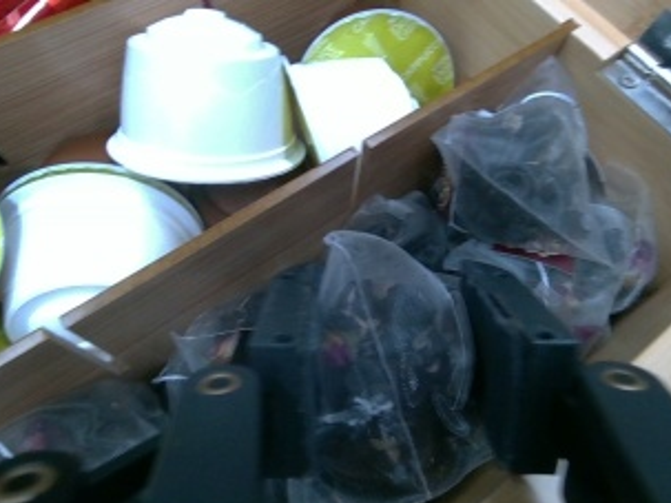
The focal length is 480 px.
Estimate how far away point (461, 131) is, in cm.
10.4
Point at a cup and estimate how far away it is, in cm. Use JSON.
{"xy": [204, 131], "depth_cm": 11.4}
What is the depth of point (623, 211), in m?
0.130
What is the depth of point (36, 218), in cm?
10.7
